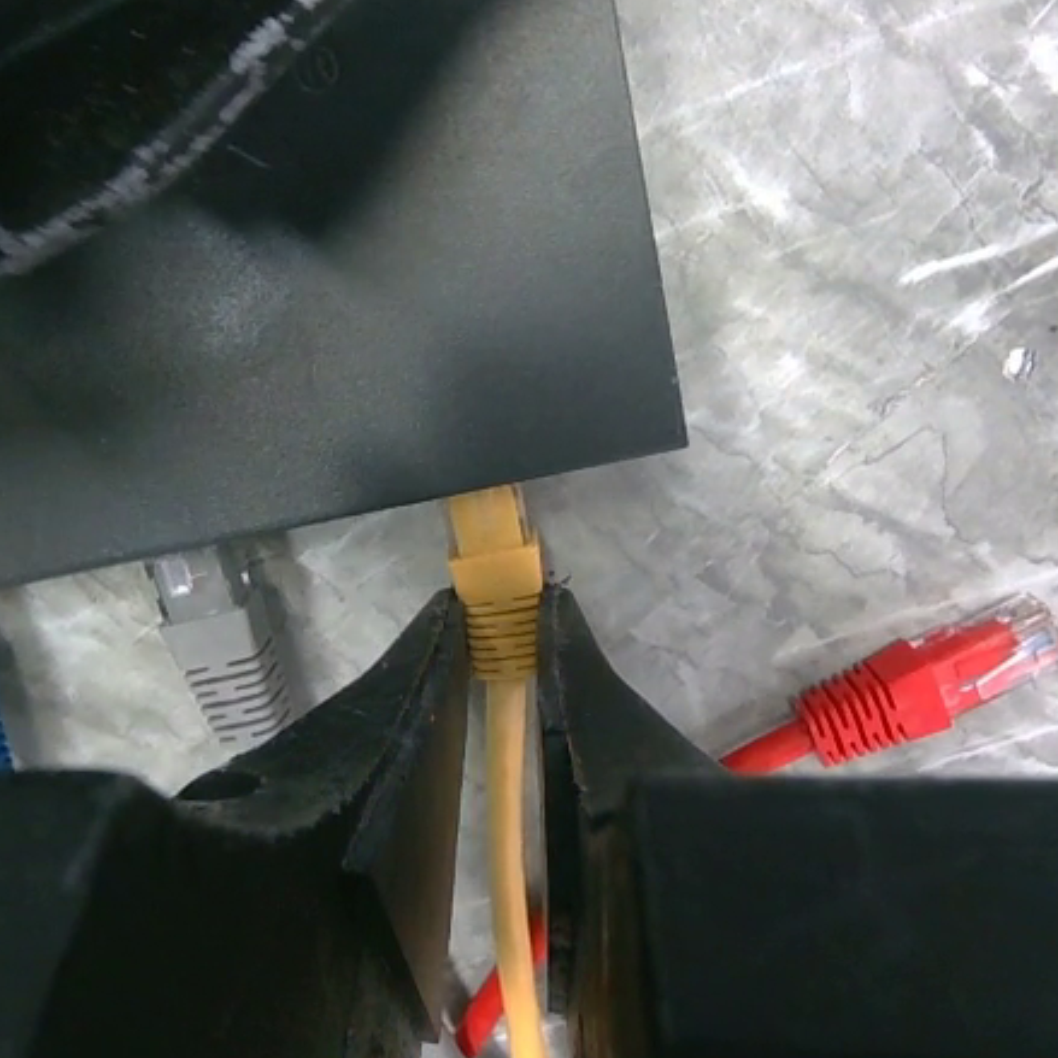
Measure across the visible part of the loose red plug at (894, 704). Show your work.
Physical size ≈ 1.5 cm
Edge pixels: (875, 653), (908, 743)
Apparent size = √((908 − 875)² + (743 − 653)²) = 96 px
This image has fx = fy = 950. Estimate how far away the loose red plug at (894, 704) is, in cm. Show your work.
Depth = focal length × physical size ÷ apparent size = 950 × 1.5 ÷ 96 = 14.8 cm
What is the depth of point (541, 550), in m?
0.148
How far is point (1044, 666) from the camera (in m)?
0.157
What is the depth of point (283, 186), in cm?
11.9
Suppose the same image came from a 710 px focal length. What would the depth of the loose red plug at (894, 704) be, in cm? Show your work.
Depth = focal length × physical size ÷ apparent size = 710 × 1.5 ÷ 96 = 11.1 cm
